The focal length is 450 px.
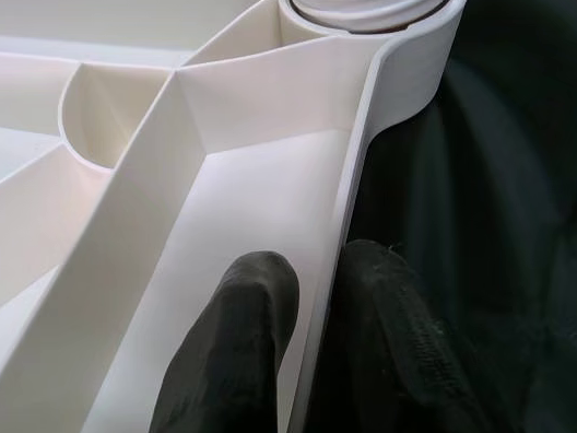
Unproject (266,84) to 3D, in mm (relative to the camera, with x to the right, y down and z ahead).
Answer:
(-7, -43, 144)

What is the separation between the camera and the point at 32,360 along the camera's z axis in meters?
0.098

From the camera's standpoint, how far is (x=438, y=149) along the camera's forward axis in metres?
0.147

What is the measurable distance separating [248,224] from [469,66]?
0.100 metres

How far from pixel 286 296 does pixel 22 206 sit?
10.4 cm

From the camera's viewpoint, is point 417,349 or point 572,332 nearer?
point 417,349

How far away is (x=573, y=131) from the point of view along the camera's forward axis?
0.469 ft

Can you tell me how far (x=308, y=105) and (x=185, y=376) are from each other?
108 millimetres

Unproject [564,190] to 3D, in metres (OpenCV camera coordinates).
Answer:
(0.080, -0.007, 0.132)

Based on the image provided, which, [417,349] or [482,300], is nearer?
[417,349]

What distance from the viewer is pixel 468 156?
0.470ft

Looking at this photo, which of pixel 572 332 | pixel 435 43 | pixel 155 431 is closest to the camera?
pixel 155 431

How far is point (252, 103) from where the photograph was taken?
0.151m

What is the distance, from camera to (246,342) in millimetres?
62

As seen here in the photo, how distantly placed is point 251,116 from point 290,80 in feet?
0.070

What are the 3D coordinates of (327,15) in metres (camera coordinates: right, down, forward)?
(0.012, -0.061, 0.137)

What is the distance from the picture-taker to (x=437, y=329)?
0.063 meters

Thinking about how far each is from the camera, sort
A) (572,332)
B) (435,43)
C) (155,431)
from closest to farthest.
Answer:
(155,431), (572,332), (435,43)

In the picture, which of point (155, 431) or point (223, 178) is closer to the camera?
point (155, 431)

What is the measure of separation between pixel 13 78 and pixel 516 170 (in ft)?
0.616

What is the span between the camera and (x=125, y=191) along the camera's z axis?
0.419 feet

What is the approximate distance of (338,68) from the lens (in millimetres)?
137
